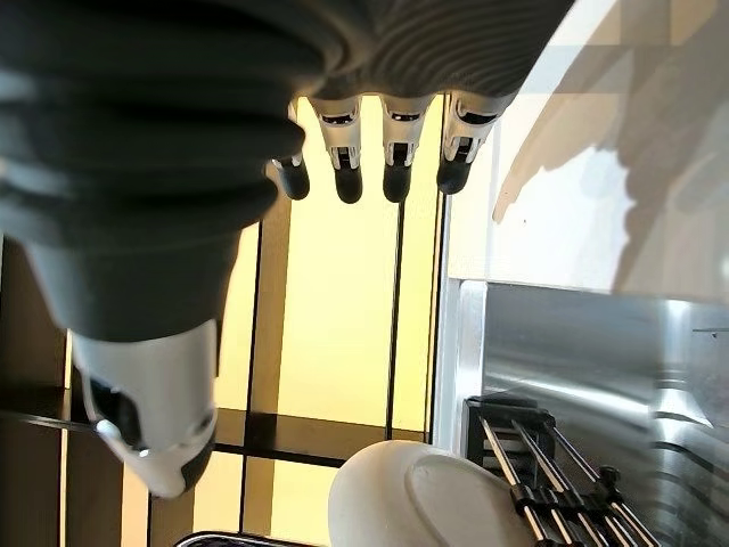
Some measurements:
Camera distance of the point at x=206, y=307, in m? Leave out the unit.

0.064

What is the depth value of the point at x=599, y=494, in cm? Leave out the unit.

23.1

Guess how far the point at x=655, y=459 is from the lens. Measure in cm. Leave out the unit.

38.8

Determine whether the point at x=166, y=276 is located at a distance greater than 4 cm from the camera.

yes

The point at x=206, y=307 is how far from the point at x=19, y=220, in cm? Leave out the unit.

2.8

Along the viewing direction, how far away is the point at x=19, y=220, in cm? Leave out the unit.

4.8

